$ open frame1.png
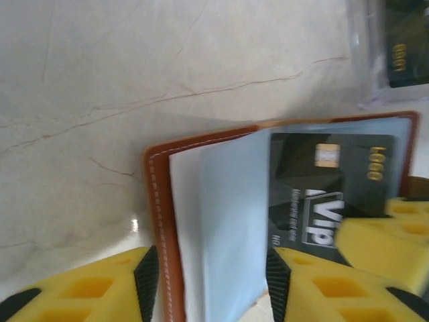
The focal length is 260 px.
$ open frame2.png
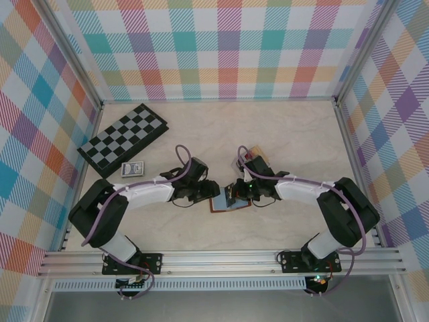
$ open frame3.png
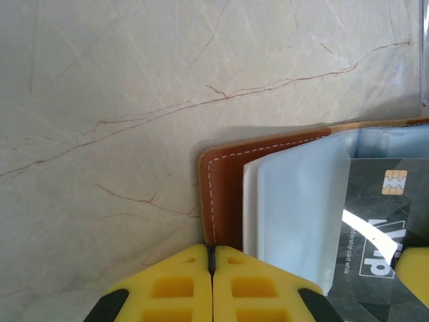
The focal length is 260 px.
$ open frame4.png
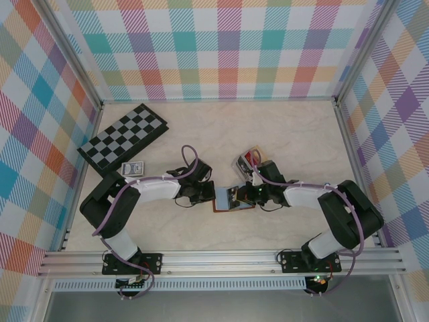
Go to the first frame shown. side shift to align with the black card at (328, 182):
5.6 centimeters to the right
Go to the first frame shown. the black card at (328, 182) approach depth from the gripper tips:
4.0 centimeters
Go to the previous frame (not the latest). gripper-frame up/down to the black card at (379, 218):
0.4 centimeters up
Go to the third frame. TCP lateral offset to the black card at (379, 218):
6.9 centimeters to the right
